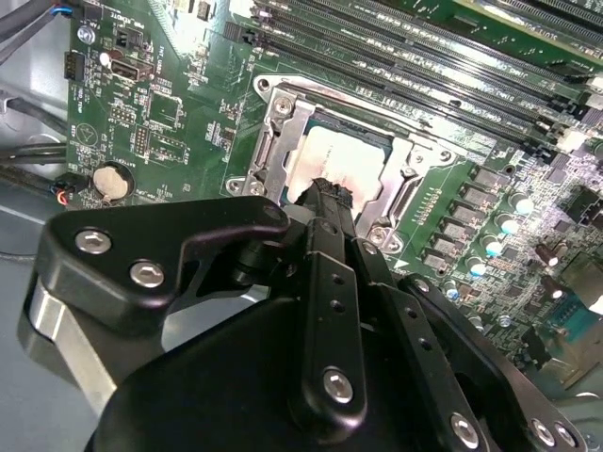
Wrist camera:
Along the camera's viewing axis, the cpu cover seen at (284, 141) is 182 millimeters out.
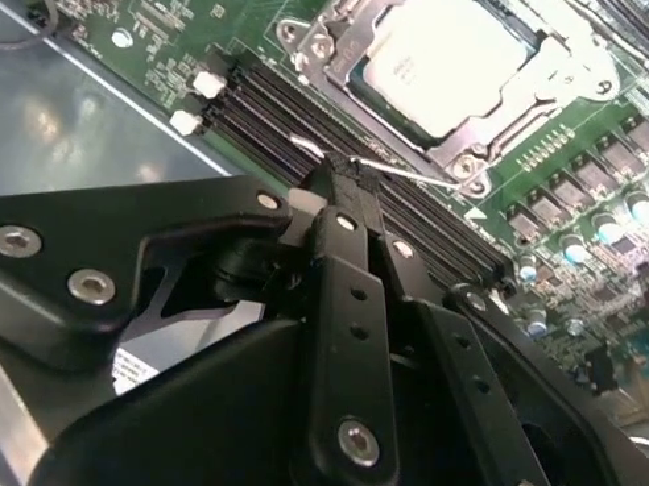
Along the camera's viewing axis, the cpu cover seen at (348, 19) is 173 millimeters out.
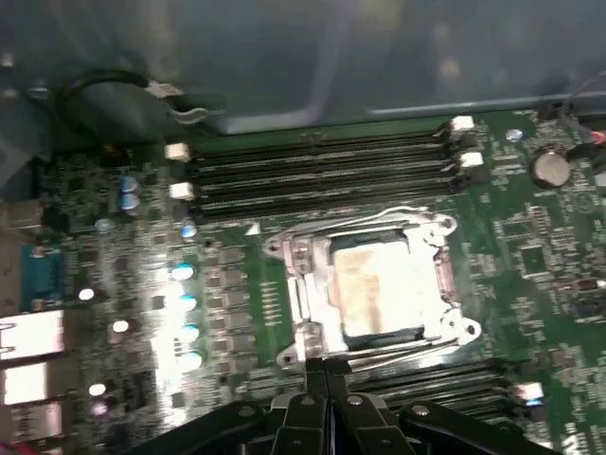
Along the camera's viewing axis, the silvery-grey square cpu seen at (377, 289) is 184 millimeters out.
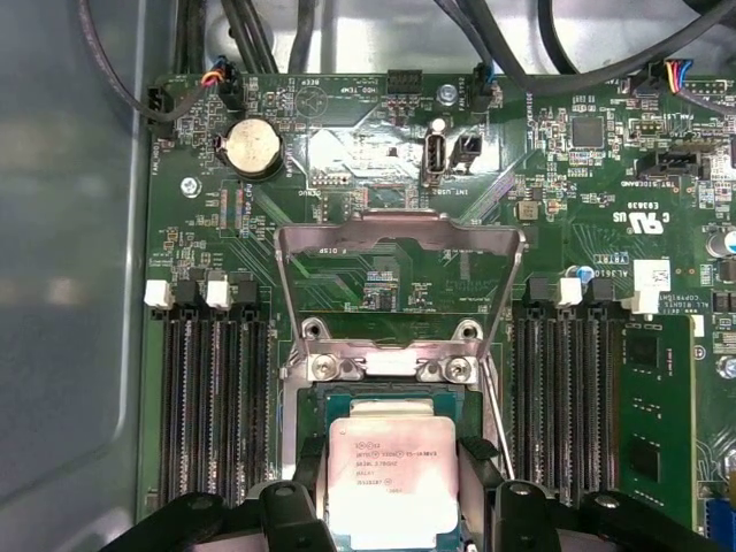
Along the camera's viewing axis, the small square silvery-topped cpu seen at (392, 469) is 153 millimeters out.
